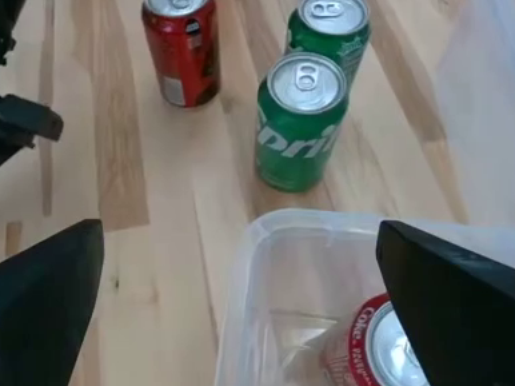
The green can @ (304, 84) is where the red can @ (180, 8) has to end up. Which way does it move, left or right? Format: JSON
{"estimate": "right"}
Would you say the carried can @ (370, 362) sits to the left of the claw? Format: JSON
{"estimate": false}
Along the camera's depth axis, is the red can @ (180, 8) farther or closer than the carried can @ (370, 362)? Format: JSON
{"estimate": "farther"}
